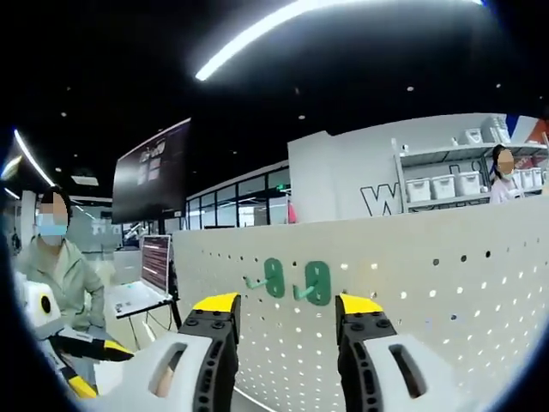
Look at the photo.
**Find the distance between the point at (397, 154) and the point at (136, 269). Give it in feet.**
around 16.3 ft

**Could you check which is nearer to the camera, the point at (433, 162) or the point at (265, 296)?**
the point at (265, 296)

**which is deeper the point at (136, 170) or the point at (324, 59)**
the point at (324, 59)

